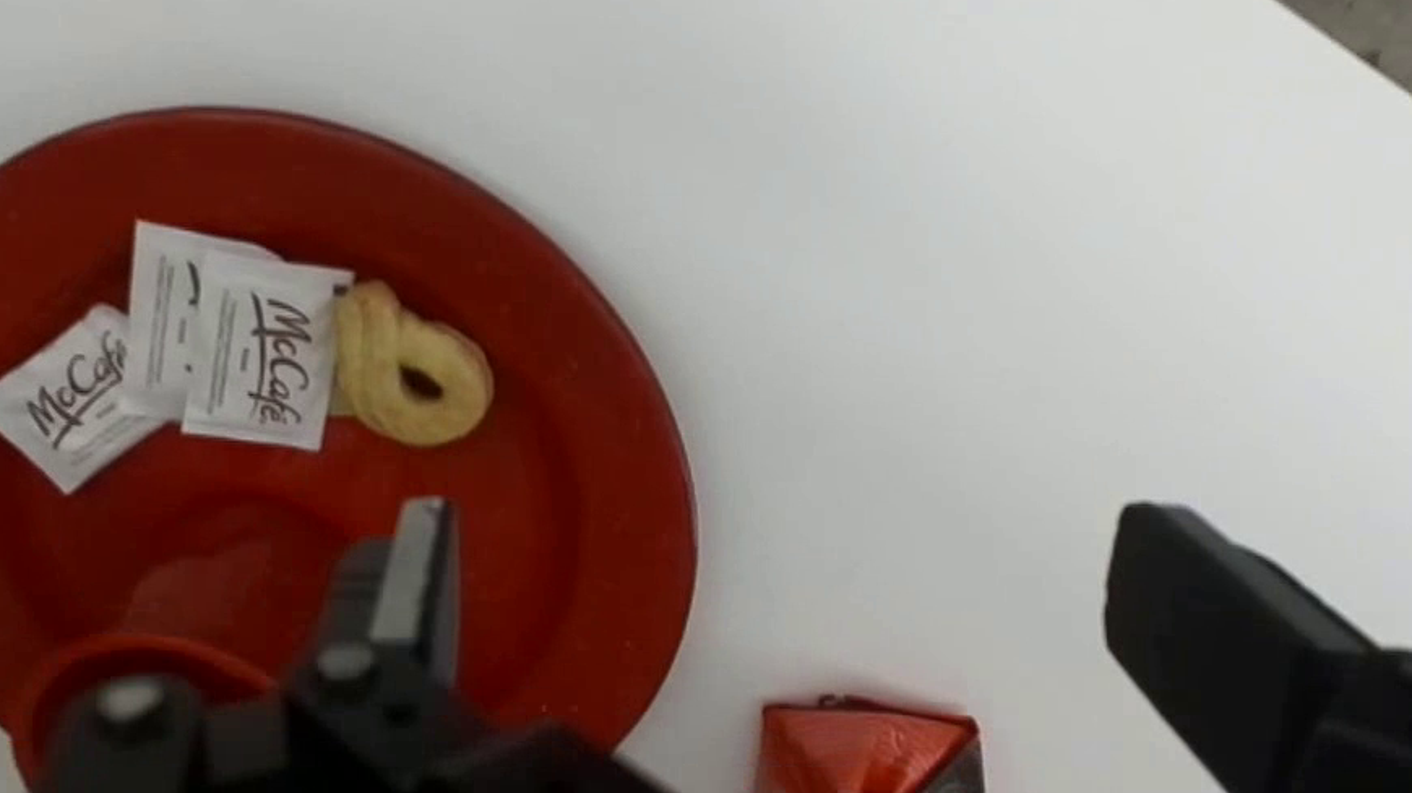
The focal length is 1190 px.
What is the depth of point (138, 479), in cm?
38.8
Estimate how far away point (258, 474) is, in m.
0.381
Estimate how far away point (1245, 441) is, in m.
0.339
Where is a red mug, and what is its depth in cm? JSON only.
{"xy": [116, 654], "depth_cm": 31.6}
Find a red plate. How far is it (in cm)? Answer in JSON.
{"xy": [187, 548], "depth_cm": 38.2}
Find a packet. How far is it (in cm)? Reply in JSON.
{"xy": [51, 406], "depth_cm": 37.3}
